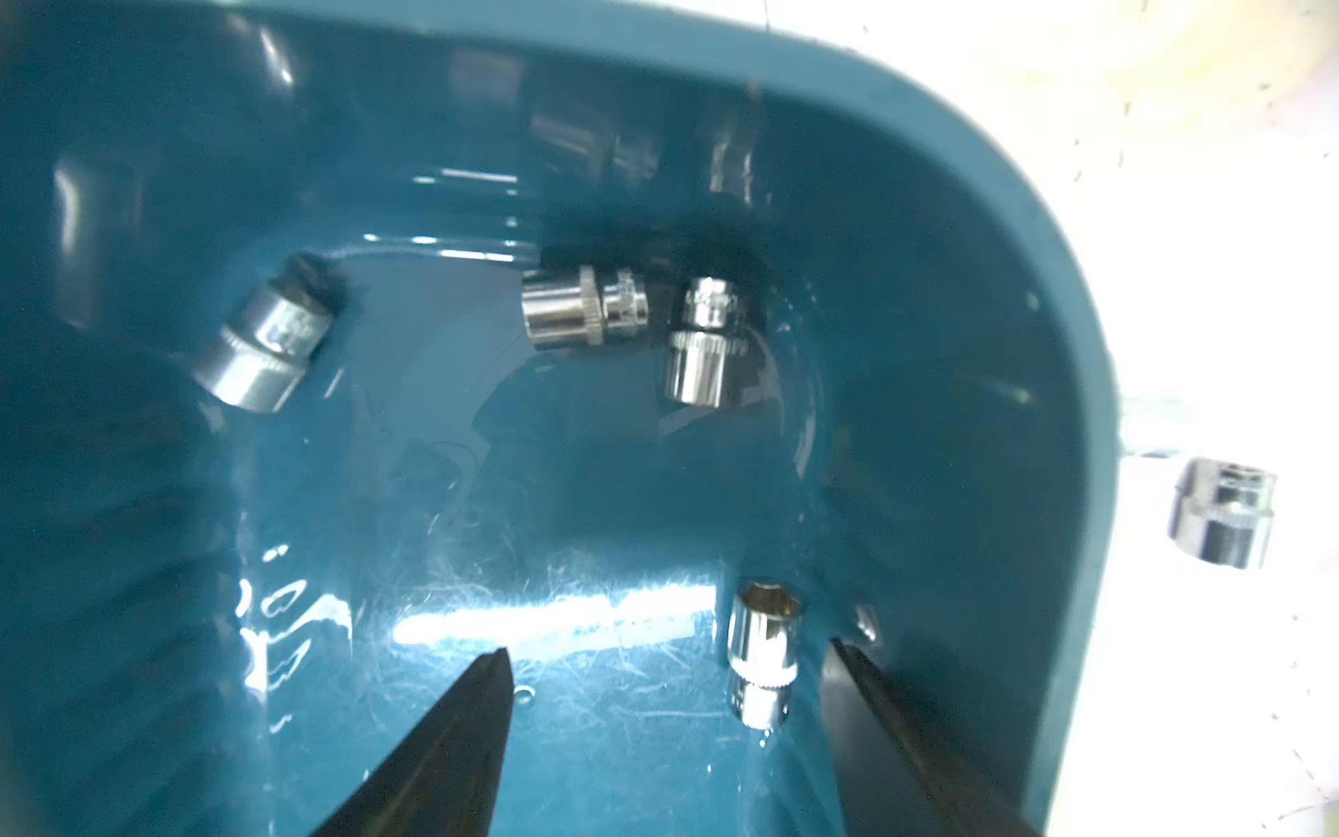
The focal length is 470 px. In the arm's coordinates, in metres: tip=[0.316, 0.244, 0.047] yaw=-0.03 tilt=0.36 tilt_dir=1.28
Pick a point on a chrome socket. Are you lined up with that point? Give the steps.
Chrome socket: at (764, 612)
Spot straight below the gripper: (654, 603)
Error right in the image ≈ 0.026 m
Error up in the image ≈ 0.003 m
Image right, in the arm's axes = (cos(yaw), sin(yaw)) = (cos(-0.03), sin(-0.03)) = (1.000, -0.030)
Image up, in the arm's axes = (-sin(yaw), cos(yaw)) = (0.030, 1.000)
Move = error right · image right + error up · image up = 0.026 · (1.000, -0.030) + 0.003 · (0.030, 1.000) = (0.026, 0.002) m
Target = tip + move = (0.316, 0.244) + (0.026, 0.002) = (0.342, 0.246) m
Distance to move = √(0.026² + 0.002²) = 0.026 m
Lined up (within 0.02 m)? 0.026 ≥ 0.02, so no
